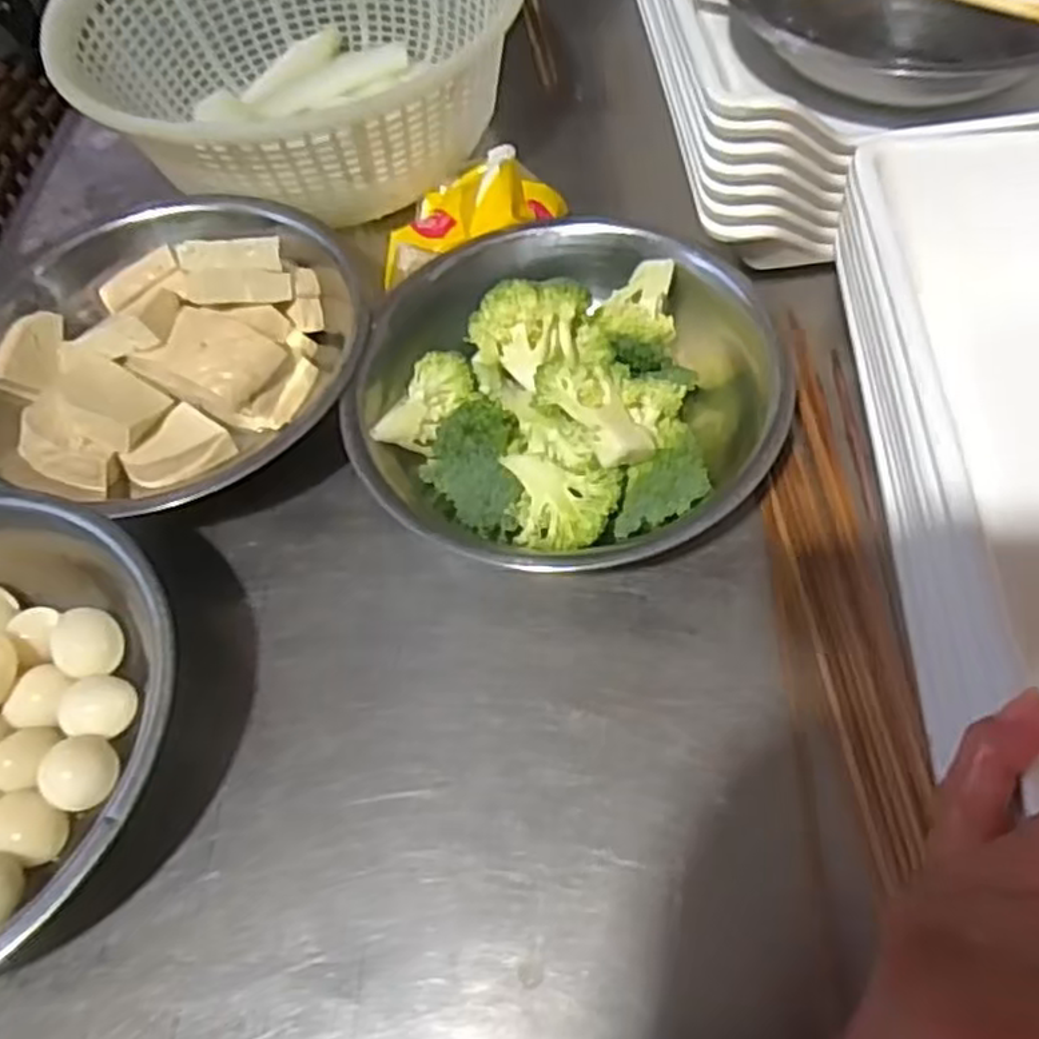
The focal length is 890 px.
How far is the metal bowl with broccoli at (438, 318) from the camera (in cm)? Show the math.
Endpoints: (340, 400), (793, 400)
Physical size ≈ 19.8 cm
Apparent size = 793 - 340 = 453 px
Depth = focal length * physical size / apparent size = 890 * 19.8 / 453 = 38.9 cm
